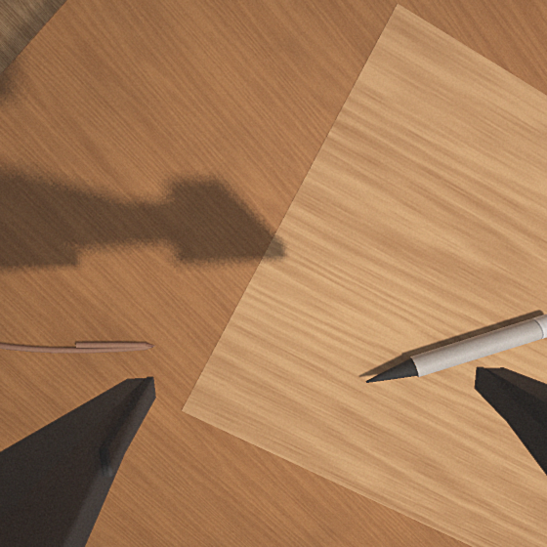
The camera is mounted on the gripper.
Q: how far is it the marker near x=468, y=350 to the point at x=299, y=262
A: 11.5 centimeters
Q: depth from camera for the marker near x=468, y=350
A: 23.3 centimeters
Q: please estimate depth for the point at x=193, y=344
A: 24.5 centimeters
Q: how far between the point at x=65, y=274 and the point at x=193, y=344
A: 8.9 centimeters
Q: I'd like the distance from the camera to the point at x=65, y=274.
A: 23.6 centimeters
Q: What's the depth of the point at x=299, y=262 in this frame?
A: 23.4 centimeters
